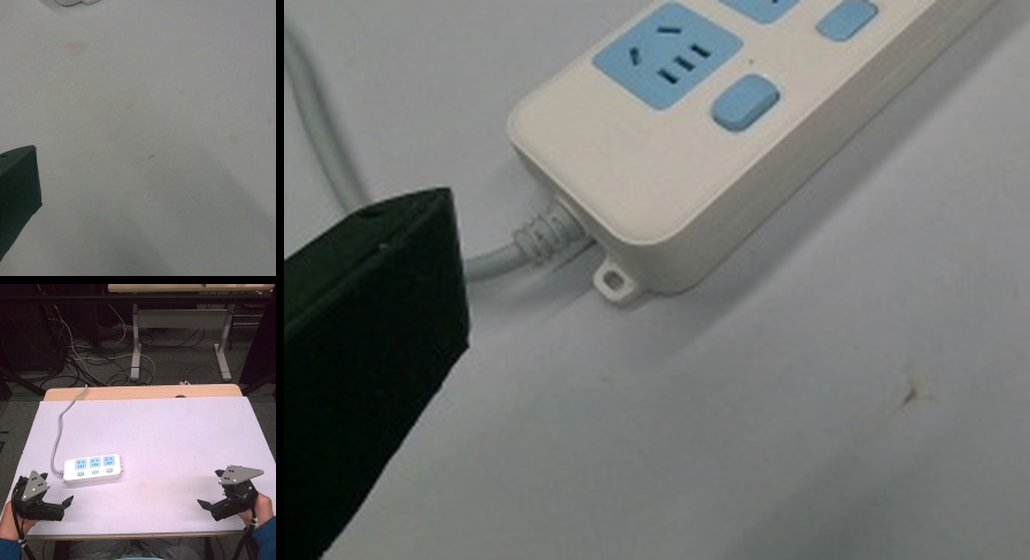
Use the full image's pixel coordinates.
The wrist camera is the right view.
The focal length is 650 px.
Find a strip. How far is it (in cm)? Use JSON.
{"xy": [771, 54], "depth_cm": 18.3}
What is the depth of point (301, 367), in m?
0.06
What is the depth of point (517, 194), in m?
0.21
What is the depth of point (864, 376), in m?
0.16
